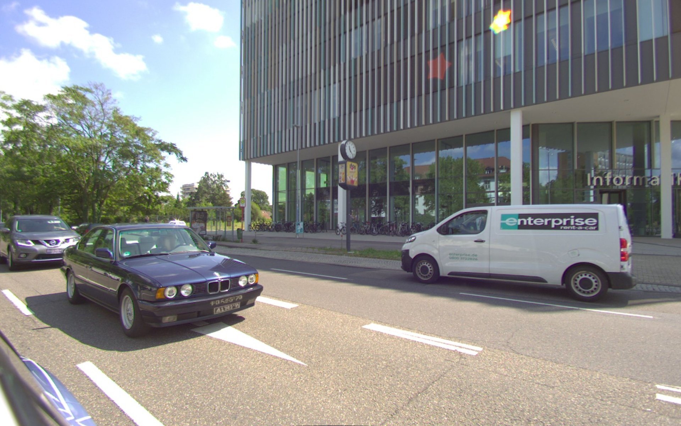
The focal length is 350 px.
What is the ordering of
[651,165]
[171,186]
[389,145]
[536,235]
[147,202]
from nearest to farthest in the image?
1. [536,235]
2. [651,165]
3. [389,145]
4. [171,186]
5. [147,202]

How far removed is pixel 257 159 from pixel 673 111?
34.7 m

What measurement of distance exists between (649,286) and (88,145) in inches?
1868

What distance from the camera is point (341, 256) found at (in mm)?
16218

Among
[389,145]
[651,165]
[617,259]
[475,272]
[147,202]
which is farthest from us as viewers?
[147,202]

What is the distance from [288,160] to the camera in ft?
133

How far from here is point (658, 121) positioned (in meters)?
24.3

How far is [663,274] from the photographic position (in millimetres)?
6096

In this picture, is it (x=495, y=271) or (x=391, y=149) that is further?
(x=391, y=149)

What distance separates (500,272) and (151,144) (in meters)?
45.9

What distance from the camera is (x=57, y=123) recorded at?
3626cm

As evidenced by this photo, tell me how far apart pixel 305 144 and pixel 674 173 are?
2740 cm

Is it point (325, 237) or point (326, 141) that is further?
point (326, 141)

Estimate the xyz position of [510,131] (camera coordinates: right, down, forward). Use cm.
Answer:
(1341, -601, 2714)

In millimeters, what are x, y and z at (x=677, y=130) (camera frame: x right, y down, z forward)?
(25913, -5975, 26773)

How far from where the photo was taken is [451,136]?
94.6ft

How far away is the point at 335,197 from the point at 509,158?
18922 millimetres

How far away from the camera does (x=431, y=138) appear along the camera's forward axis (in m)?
29.7

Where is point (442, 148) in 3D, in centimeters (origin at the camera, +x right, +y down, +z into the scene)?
(1014, -580, 3350)

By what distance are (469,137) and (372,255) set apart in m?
18.2

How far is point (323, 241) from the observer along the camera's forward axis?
25163mm

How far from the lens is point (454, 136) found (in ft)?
94.4

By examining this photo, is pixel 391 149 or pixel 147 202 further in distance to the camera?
pixel 147 202
